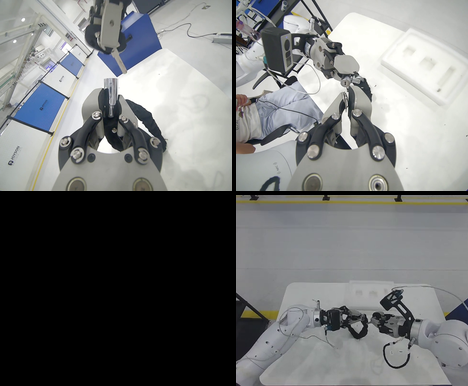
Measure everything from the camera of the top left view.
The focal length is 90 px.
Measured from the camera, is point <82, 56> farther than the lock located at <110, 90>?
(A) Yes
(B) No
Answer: (A) Yes
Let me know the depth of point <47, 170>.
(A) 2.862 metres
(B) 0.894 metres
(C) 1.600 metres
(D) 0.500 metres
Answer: (C) 1.600 metres
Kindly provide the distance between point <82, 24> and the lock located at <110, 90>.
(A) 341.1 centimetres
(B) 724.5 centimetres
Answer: (B) 724.5 centimetres
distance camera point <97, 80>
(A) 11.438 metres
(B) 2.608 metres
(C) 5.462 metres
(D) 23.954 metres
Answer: (B) 2.608 metres
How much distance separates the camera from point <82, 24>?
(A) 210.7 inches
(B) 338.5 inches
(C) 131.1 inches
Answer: (A) 210.7 inches
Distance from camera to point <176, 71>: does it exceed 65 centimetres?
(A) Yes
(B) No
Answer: (B) No
